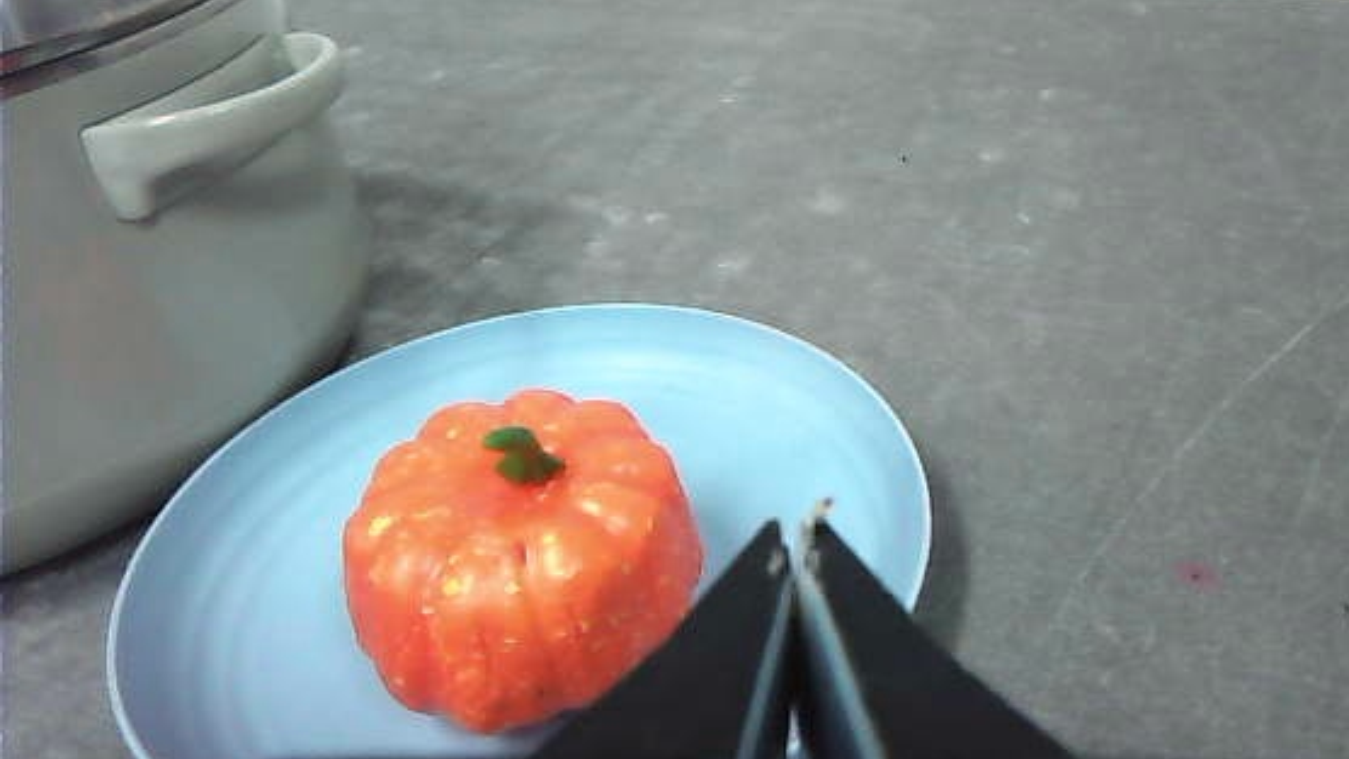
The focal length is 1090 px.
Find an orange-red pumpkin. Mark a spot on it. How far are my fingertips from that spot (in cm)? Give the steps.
Where the fingertips would meet: pixel (795, 550), depth: about 13.4 cm
Orange-red pumpkin: pixel (518, 556), depth: about 22.6 cm
Forward = object depth - fingertip depth = 22.6 - 13.4 = 9.2 cm
Right of the fingertips: about -5.7 cm
Down from the fingertips: about 1.9 cm
Distance = sqrt(forward^2 + right^2 + down^2) = sqrt(9.2^2 + (-5.7)^2 + 1.9^2) = 11.0 cm
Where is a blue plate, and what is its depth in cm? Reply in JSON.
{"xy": [243, 585], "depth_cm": 28.5}
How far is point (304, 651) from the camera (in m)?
0.271
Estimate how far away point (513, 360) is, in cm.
35.6
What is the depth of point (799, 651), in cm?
11.1
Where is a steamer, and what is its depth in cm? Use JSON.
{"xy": [146, 318], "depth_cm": 28.1}
